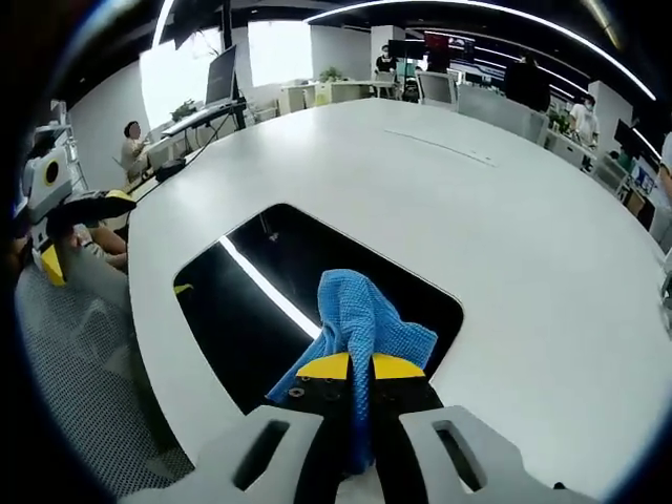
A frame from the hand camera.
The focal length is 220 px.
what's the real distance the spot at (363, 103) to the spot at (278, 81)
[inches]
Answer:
171.8 in
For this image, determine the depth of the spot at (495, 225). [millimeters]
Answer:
215 mm
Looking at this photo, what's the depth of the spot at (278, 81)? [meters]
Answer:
3.502 m
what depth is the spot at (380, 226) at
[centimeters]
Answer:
21.6 cm
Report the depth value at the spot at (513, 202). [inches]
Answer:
9.9 in
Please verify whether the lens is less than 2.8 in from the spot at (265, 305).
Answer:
Nope
